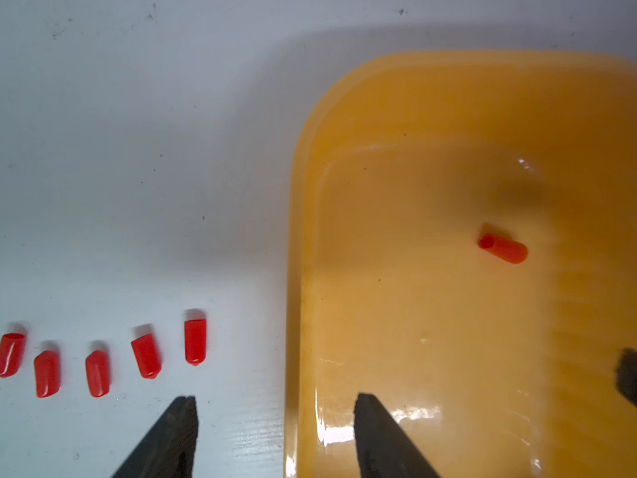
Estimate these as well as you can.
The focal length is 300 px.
Question: The spot at pixel (499, 143) is how far from the camera? Tell me briefly.
Answer: Somewhere near 19.4 centimeters.

Question: The spot at pixel (337, 238) is how far from the camera? Tell me briefly.
Answer: Somewhere near 18.5 centimeters.

Question: The spot at pixel (434, 203) is how far from the camera? Tell me briefly.
Answer: Somewhere near 19.2 centimeters.

Question: The spot at pixel (276, 395) is how far from the camera? Tell me briefly.
Answer: Somewhere near 18.2 centimeters.

Question: The spot at pixel (499, 39) is how far from the camera? Tell me briefly.
Answer: Somewhere near 20.1 centimeters.

Question: The spot at pixel (406, 209) is how far from the camera? Tell me briefly.
Answer: Somewhere near 19.0 centimeters.

